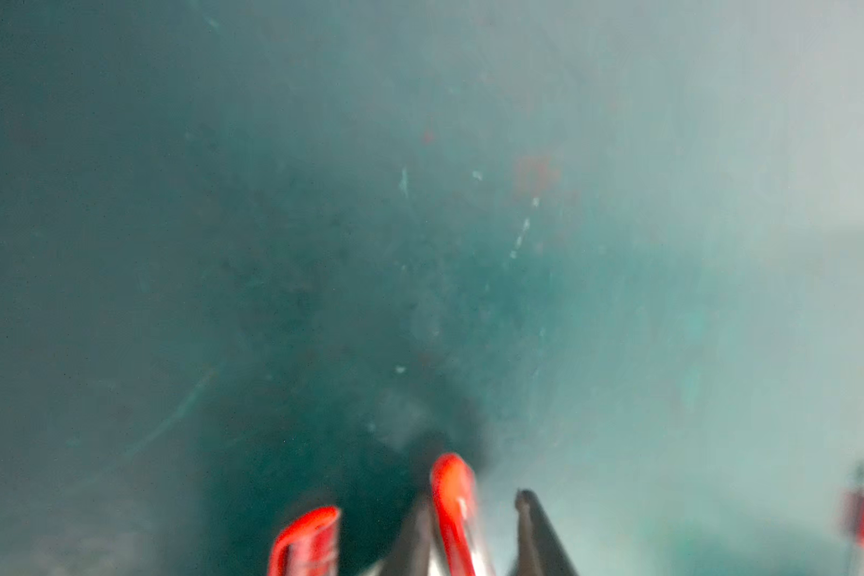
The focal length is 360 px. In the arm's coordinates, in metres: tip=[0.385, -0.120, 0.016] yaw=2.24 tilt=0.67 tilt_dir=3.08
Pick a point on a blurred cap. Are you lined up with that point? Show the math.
Blurred cap: at (452, 504)
Going straight down, the gripper lands at: (469, 513)
Offset right in the image ≈ -0.004 m
Offset up in the image ≈ 0.003 m
Image right, in the arm's axes = (cos(yaw), sin(yaw)) = (cos(2.24), sin(2.24)) = (-0.620, 0.784)
Image up, in the arm's axes = (-sin(yaw), cos(yaw)) = (-0.784, -0.620)
Move = offset right × image right + offset up × image up = -0.004 × (-0.620, 0.784) + 0.003 × (-0.784, -0.620) = (0.000, -0.005) m
Target = tip + move = (0.385, -0.120) + (0.000, -0.005) = (0.385, -0.125) m
Length of the move = √(0.000² + (-0.005)²) = 0.005 m
Lined up (within 0.02 m)? 0.005 < 0.02, so yes
